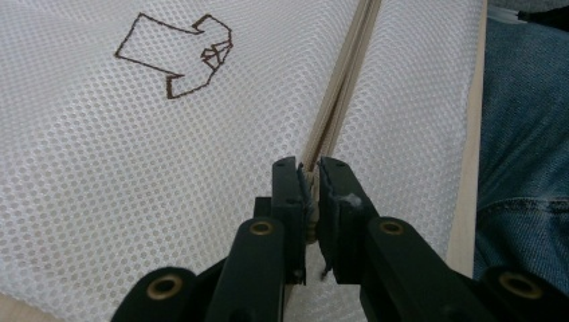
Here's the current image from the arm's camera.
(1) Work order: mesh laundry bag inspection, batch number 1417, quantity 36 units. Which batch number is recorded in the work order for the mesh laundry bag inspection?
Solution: The recorded batch number is 1417.
(2) Between the zipper near (345,81) and the point at (179,250), how far is it in mm? A rough figure will do.
Solution: 120 millimeters.
(3) Need to know the nearer one: the point at (242,259) or the point at (31,94).
Solution: The point at (242,259).
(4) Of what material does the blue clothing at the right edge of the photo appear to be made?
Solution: It appears to be made of denim.
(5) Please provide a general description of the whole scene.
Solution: A black gripper is positioned over a beige zipper that runs along a white mesh item. A brown outline resembling a shirt appears on the mesh at the upper left. Part of a person's blue clothing is visible at the right edge.
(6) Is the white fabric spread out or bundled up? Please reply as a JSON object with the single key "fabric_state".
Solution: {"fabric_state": "spread out"}
(7) Check whether the distance from the camera to the point at (534,149) is below 300 millimeters.
Solution: Yep.
(8) Tell me: the zipper near (345,81) or the point at (179,250), which is nearer the camera?
Solution: The point at (179,250).
